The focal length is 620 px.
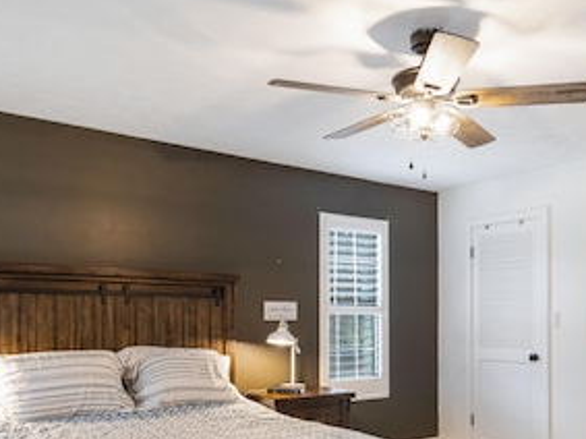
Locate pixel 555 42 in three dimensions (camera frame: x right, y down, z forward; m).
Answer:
(1.14, -0.75, 2.68)

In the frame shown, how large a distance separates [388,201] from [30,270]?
2963 millimetres

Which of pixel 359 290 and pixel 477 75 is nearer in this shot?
pixel 477 75

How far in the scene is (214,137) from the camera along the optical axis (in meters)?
4.28

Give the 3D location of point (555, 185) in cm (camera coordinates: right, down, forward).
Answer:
(206, -26, 473)

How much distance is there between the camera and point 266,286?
4.71 metres

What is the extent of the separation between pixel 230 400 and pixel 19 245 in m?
1.56

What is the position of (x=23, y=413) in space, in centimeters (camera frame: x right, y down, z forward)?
(-134, 98, 314)

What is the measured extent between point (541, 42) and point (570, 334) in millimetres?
2618

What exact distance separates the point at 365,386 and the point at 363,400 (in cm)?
12

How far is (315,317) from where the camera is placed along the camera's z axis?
4.90 m

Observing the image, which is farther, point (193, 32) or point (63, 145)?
point (63, 145)

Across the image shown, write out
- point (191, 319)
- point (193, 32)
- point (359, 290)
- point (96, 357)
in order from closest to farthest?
point (193, 32), point (96, 357), point (191, 319), point (359, 290)

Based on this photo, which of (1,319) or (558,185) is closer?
(1,319)

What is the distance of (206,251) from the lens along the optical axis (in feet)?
14.8

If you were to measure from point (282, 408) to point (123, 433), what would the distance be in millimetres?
1460

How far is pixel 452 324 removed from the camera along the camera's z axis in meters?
5.49

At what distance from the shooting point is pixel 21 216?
390 centimetres

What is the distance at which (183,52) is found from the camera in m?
2.96

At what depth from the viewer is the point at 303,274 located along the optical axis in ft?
16.1

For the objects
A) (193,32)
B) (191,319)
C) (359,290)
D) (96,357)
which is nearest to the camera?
(193,32)

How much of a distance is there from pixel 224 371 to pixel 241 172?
1.51 meters

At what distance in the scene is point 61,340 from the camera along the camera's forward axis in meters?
3.79
